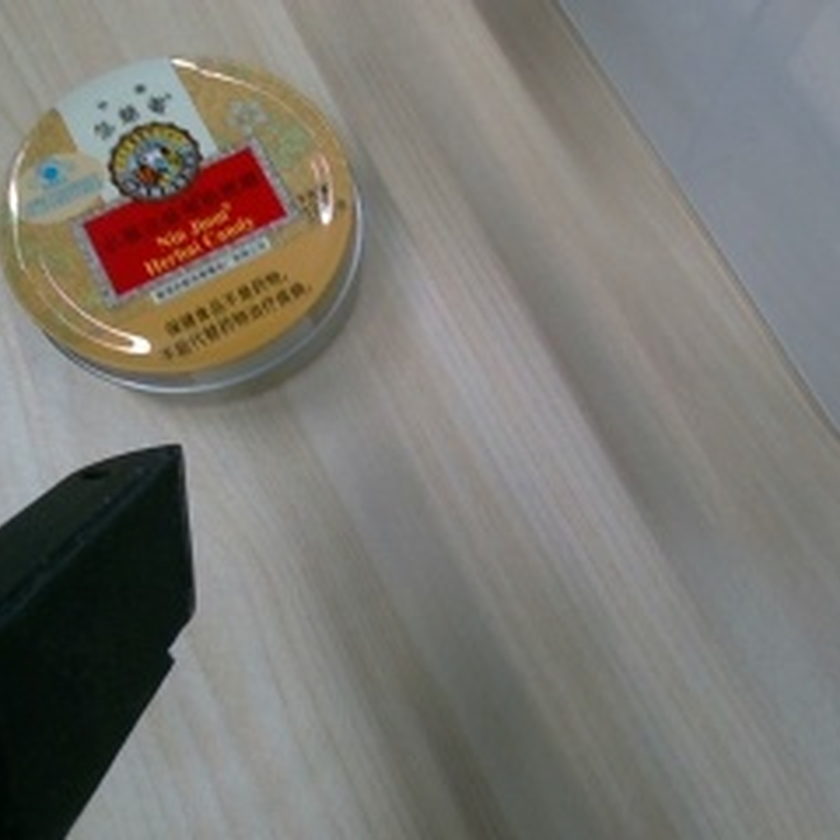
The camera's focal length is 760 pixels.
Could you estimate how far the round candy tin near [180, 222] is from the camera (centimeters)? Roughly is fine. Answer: About 15 cm.
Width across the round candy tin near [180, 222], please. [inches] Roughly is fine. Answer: About 3 in.
